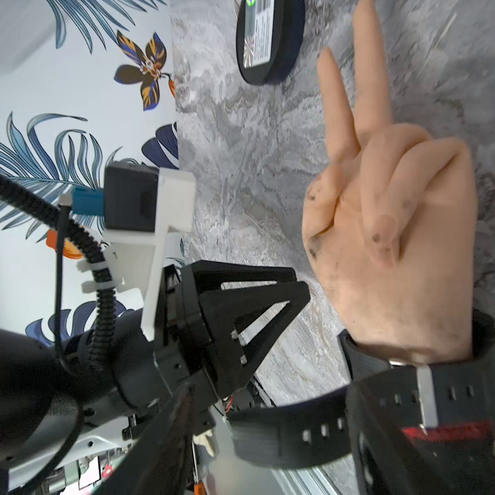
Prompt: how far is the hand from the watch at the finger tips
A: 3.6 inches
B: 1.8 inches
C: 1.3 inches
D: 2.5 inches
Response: D

